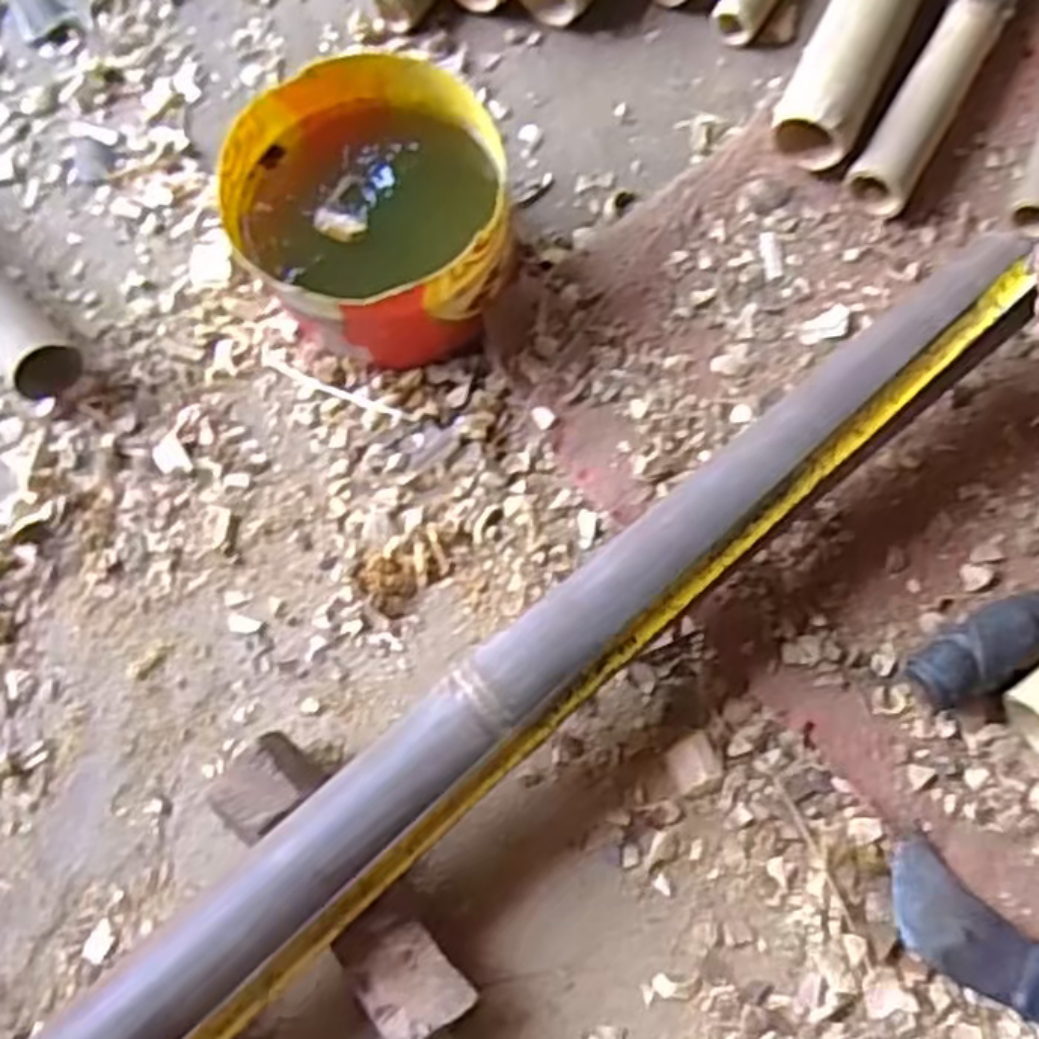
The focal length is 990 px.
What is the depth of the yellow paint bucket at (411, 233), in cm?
57.9
